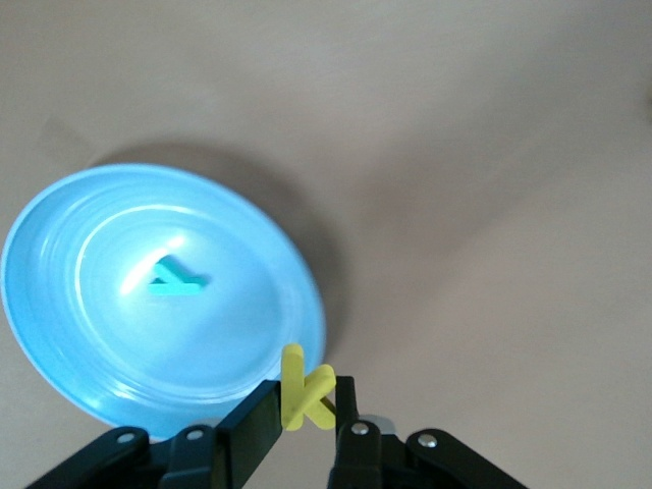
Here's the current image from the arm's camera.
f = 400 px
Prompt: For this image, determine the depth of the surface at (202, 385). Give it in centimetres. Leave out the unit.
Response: 28.4

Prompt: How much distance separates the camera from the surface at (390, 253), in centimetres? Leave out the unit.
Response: 24.1

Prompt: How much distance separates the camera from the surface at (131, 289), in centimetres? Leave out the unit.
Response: 25.7

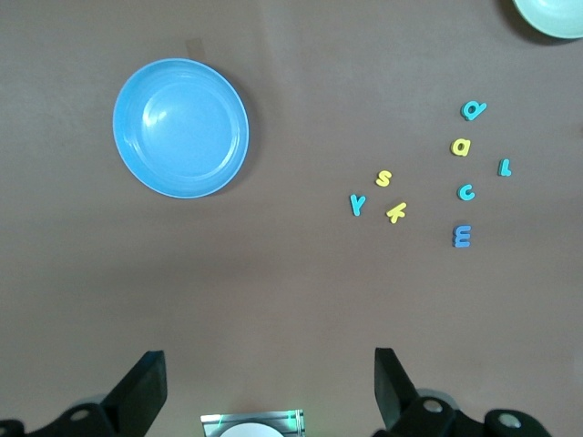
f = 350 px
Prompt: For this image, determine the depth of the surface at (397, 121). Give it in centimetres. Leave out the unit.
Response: 53.0

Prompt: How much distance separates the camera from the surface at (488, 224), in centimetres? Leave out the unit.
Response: 57.2

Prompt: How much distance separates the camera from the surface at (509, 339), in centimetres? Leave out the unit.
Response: 63.0

